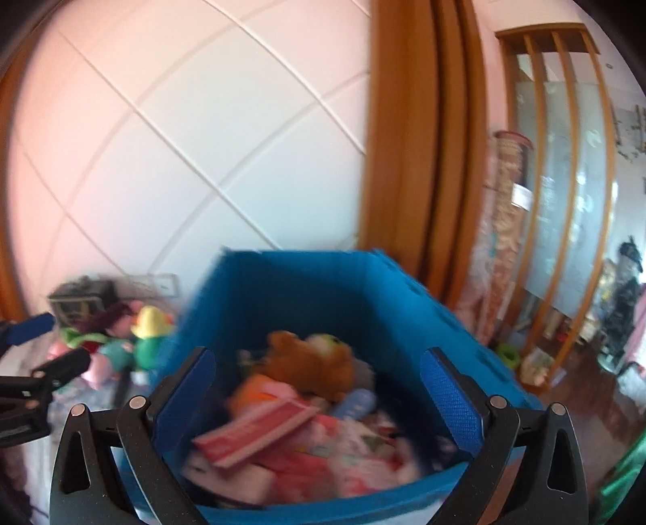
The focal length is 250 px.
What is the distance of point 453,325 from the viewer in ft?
1.062

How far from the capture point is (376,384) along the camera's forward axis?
454mm

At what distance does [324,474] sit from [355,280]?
18.84 inches

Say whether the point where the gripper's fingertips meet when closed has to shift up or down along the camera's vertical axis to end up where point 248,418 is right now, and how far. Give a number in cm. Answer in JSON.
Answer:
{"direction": "down", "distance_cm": 12.4}

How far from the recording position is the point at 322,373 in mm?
421

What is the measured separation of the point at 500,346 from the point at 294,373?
1.141 m

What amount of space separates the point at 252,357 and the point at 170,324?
0.791 feet

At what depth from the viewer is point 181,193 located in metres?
0.626

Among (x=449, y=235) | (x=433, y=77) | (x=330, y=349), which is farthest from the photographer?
(x=449, y=235)

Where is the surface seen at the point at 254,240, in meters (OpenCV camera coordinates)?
(-0.194, -0.108, 0.748)

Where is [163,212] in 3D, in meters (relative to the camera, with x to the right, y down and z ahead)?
(-0.462, -0.190, 0.628)

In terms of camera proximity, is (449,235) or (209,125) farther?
(449,235)

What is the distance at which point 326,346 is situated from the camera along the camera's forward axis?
552 mm

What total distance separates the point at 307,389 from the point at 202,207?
1.876 feet

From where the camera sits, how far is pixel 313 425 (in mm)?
273

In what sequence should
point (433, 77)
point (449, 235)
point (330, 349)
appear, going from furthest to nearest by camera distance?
point (449, 235) → point (433, 77) → point (330, 349)

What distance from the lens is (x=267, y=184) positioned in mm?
694

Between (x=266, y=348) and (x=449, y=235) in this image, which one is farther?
(x=449, y=235)

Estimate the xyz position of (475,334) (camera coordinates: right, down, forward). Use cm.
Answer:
(73.6, 27.4, 97.9)

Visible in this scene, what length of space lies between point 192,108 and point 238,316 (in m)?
0.613

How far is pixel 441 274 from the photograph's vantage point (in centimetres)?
82.7

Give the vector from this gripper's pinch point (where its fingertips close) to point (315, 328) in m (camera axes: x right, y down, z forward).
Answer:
(-0.007, 0.107, 0.546)

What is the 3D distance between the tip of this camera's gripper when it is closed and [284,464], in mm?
262

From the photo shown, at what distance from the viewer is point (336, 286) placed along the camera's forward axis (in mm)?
650

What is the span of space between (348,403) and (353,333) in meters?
0.305

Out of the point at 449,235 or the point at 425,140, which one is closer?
the point at 425,140

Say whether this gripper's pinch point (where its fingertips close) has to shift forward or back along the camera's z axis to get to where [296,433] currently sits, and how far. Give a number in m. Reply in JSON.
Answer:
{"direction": "forward", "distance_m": 0.124}
